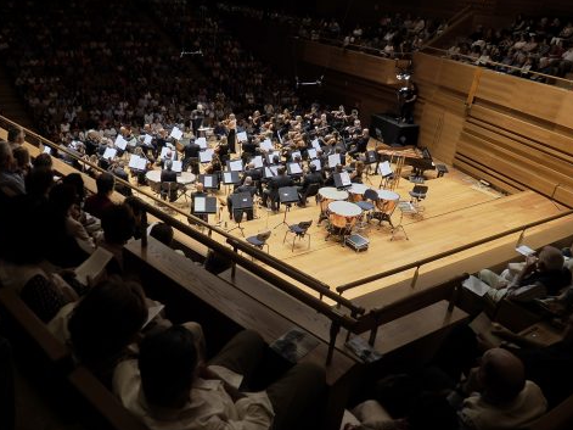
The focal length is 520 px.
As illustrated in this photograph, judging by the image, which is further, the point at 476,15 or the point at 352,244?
the point at 476,15

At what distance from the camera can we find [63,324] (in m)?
1.90

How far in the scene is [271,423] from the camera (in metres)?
1.86

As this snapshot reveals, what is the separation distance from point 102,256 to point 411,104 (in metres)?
12.6

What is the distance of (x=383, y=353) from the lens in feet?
10.4

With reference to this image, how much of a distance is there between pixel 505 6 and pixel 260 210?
8567 mm

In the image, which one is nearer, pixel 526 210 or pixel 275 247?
pixel 275 247

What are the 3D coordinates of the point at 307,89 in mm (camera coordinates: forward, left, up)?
(16877, -542, 4034)

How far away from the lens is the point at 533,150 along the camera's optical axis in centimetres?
1163

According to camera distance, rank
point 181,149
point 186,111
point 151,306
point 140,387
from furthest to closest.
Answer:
point 186,111 > point 181,149 > point 151,306 > point 140,387

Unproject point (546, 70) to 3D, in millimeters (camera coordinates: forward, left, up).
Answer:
(11553, -5195, 2992)

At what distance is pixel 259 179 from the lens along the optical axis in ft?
30.3

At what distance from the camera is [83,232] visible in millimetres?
3061

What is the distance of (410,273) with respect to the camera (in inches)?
303

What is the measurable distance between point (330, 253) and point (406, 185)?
3972mm

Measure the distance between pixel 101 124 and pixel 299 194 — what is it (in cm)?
564

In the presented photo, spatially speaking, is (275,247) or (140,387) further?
(275,247)

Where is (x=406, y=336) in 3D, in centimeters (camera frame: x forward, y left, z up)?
(341, -71, -74)

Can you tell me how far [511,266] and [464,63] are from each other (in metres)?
9.24

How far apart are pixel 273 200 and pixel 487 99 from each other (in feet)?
19.6

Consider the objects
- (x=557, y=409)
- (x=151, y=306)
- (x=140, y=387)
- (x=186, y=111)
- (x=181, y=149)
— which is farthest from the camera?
(x=186, y=111)

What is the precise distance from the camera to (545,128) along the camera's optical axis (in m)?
11.4

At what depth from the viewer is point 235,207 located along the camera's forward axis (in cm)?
806
